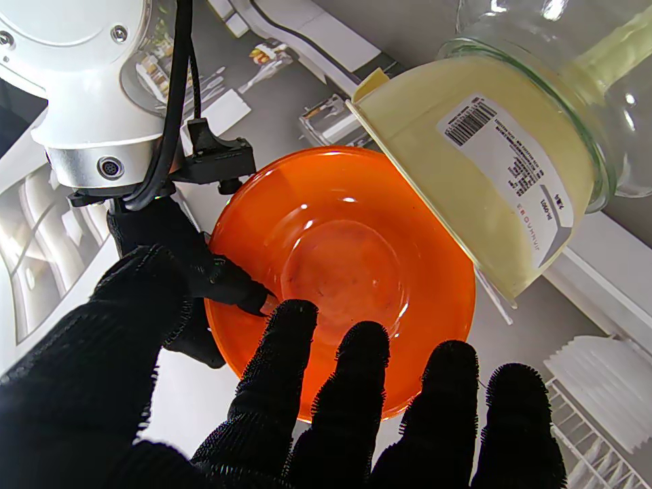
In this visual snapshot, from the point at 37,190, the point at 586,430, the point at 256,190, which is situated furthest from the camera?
the point at 37,190

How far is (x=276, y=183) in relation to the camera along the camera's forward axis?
25.1 centimetres

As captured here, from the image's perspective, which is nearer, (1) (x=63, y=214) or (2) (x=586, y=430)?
(2) (x=586, y=430)

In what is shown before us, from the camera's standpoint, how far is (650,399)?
0.37 metres

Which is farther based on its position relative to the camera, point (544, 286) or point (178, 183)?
point (178, 183)

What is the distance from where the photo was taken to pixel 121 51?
157 millimetres

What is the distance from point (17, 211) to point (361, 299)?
852 mm

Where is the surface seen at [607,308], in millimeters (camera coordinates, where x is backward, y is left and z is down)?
(-411, -307, 70)

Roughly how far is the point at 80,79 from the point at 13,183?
2.860 ft

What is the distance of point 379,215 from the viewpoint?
0.26 m

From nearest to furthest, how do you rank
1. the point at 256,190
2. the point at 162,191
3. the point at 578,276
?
the point at 162,191 → the point at 256,190 → the point at 578,276

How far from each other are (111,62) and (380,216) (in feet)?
0.57

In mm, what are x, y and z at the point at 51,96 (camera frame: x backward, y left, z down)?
(-165, 124, -67)

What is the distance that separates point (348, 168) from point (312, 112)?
1.364 feet

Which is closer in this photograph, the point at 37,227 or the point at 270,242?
the point at 270,242

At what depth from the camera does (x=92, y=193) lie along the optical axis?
0.19 meters

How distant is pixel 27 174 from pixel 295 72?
0.63 m

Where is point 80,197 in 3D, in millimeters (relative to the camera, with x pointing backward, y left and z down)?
(-200, 135, -26)

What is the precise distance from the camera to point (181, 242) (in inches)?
8.41

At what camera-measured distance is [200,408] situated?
47.1 centimetres

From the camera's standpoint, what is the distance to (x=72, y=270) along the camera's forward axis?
64.5cm

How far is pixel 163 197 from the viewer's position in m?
0.22

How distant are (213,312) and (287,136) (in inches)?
17.65
